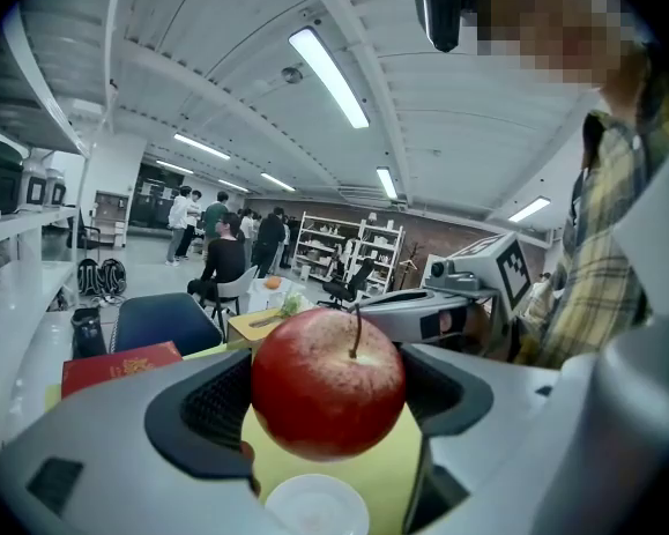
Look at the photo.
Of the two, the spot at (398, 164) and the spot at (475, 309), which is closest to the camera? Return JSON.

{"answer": "spot at (475, 309)"}

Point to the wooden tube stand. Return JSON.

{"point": null}

